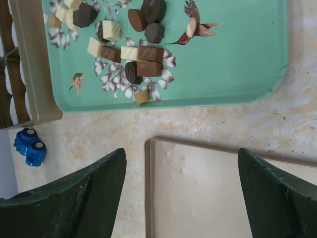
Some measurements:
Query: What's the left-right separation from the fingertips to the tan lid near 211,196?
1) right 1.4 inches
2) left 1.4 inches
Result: 1)
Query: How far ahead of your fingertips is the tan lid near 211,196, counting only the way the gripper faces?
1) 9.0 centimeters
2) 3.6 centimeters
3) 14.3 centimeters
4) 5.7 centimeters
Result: 2)
